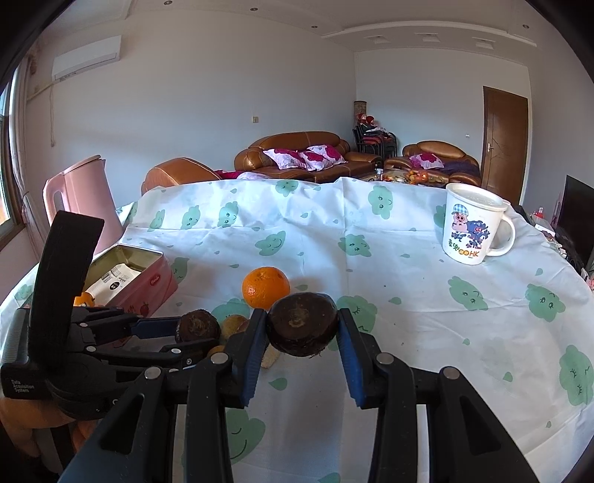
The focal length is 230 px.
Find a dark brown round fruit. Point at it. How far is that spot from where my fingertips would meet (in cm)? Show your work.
Where the fingertips would meet: pixel (301, 319), depth ≈ 12.9 cm
Dark brown round fruit: pixel (302, 322), depth ≈ 10.7 cm
Ahead = object depth - fingertip depth = 10.7 - 12.9 = -2.2 cm
Right of the fingertips ≈ 0.0 cm
Down from the fingertips ≈ -0.4 cm
Distance = sqrt(ahead^2 + right^2 + down^2) = sqrt((-2.2)^2 + 0.0^2 + (-0.4)^2) = 2.2 cm
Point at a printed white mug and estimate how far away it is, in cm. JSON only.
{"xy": [475, 210], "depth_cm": 22.2}
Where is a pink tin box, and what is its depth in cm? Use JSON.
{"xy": [145, 294], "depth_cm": 20.9}
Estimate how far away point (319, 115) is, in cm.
333.5
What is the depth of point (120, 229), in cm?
43.0
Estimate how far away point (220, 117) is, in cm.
226.5
